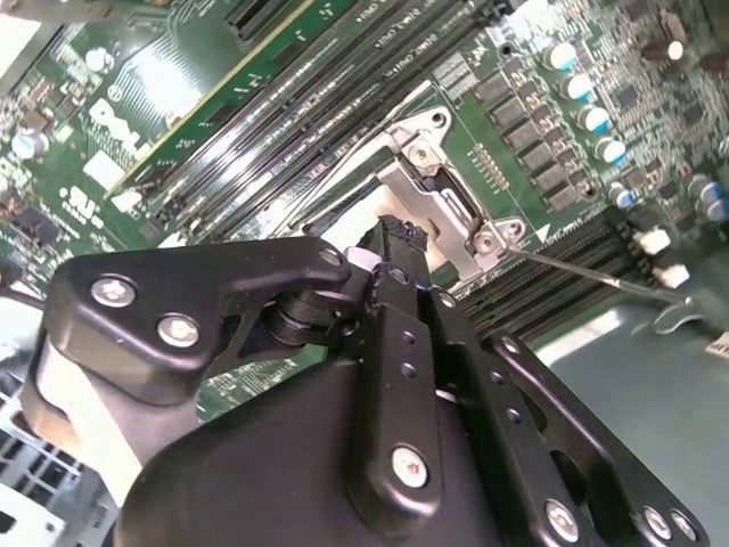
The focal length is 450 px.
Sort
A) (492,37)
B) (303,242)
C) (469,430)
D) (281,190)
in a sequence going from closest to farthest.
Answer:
1. (469,430)
2. (303,242)
3. (492,37)
4. (281,190)

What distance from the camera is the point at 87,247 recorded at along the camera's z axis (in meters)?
0.197

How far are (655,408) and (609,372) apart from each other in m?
0.025

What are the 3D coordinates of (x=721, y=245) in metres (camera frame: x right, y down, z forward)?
(0.154, -0.011, 0.192)

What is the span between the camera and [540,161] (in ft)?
0.552

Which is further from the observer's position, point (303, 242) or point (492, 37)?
point (492, 37)

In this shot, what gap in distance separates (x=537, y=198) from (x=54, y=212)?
0.661 feet

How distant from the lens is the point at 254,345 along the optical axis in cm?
10.3

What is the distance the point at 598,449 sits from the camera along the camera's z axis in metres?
0.094

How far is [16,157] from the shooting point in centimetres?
17.8

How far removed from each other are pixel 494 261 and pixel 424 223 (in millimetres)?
39

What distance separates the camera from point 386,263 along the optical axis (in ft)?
0.412

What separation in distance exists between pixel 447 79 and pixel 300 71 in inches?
2.07

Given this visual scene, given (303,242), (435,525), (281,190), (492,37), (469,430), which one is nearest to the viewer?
(435,525)

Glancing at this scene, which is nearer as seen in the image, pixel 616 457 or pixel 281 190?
pixel 616 457

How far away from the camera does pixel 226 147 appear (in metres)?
0.172

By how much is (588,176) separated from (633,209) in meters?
0.022

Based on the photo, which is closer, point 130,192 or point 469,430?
point 469,430

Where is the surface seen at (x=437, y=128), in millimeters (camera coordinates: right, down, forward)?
(28, -54, 169)

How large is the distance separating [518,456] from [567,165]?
136mm

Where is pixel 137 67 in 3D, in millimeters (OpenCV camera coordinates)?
(-81, -73, 161)

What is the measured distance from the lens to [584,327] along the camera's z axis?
0.212m

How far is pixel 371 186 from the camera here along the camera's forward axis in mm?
177
